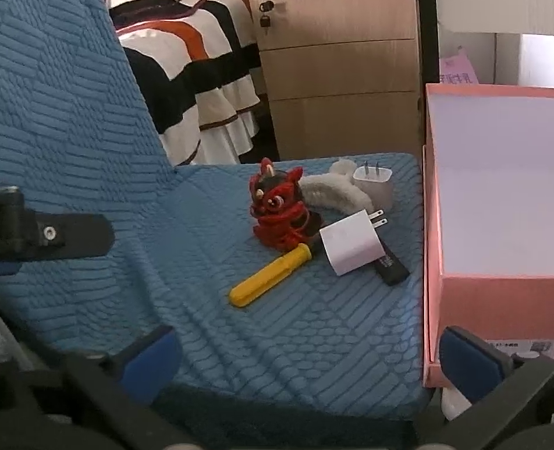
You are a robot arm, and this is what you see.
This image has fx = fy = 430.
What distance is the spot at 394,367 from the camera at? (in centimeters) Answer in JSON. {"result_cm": 35.6}
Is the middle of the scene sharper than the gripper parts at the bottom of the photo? Yes, the items in the middle are fairly clear, while the gripper parts at the bottom are blurry.
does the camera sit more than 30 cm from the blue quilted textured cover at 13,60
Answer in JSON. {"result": true}
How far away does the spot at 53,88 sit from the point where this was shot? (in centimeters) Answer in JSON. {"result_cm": 48.6}
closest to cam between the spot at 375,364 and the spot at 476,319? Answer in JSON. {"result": "spot at 476,319"}
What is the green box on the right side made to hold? The box on the right is pink, not green, and what it is made to hold can't be told from the photo.
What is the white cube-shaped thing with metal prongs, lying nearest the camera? A plug-in power adapter
